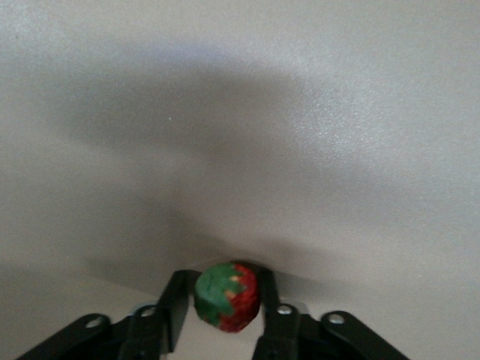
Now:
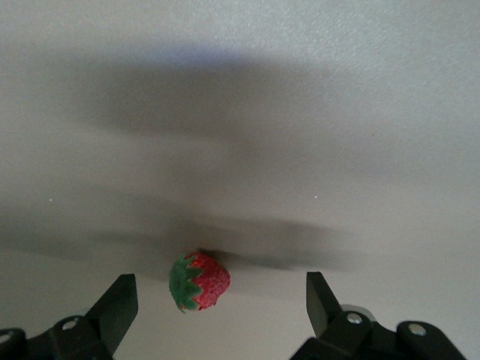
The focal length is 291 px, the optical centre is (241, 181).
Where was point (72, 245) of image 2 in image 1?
out of view
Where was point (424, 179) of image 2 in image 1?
out of view
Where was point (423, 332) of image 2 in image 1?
on the gripper
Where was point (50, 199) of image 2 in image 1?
out of view
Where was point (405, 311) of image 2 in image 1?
out of view
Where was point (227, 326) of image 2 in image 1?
out of view
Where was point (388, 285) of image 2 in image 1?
out of view
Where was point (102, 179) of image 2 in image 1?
out of view
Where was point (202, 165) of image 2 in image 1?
out of view
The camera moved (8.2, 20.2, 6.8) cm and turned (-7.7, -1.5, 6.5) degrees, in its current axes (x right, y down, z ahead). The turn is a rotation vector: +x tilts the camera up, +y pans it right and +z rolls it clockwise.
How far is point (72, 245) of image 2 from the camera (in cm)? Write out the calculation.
In image 1: out of view, so can't triangulate
Estimated depth ≈ 17.0 cm
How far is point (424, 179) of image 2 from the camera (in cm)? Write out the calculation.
In image 1: out of view, so can't triangulate
Estimated depth ≈ 15.0 cm
